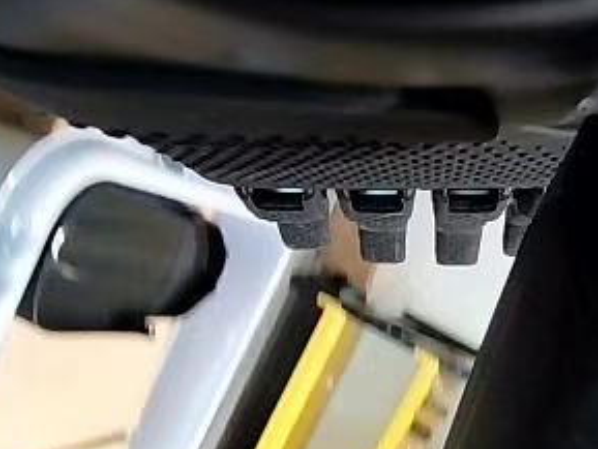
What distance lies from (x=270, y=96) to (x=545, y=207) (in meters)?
0.03

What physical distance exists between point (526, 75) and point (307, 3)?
2.0 cm

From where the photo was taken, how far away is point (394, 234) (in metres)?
0.16

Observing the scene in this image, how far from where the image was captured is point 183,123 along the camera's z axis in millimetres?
74

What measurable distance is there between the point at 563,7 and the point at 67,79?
47mm

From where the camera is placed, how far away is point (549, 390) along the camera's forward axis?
6.2 centimetres

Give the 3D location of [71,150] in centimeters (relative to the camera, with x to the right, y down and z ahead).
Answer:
(-13.4, -4.2, 43.3)

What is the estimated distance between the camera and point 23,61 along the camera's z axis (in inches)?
2.68

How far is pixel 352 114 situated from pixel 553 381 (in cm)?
3.5

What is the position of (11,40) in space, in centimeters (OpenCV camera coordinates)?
(-2.5, -1.6, 6.5)

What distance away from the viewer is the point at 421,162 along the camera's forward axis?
0.290 ft

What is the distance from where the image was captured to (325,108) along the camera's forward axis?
0.07m

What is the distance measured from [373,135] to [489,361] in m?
0.03

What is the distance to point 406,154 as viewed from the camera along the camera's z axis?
8.5cm

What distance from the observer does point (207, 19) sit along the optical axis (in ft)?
0.19

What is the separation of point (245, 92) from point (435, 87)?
1.8 cm

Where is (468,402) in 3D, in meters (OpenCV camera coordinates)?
(0.021, 0.023, 0.076)

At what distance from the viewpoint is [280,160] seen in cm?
9.2
